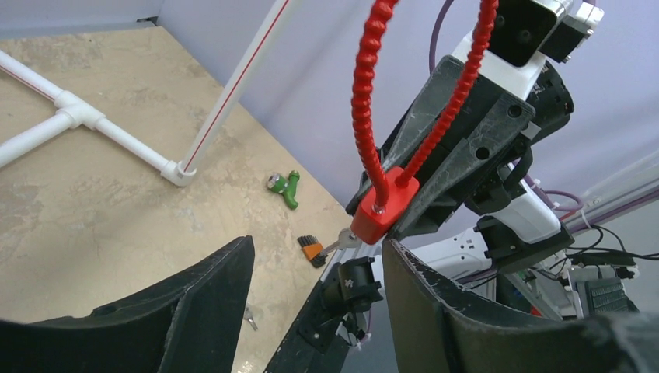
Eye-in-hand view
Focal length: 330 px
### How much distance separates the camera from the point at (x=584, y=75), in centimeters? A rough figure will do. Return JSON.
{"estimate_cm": 63}

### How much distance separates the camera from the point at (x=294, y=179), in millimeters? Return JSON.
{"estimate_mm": 801}

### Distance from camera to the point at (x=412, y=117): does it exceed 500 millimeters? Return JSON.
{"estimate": false}

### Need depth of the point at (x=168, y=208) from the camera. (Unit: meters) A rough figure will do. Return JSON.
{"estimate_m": 0.58}

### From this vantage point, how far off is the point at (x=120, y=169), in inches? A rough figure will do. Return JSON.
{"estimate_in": 22}

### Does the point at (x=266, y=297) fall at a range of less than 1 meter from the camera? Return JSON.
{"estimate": true}

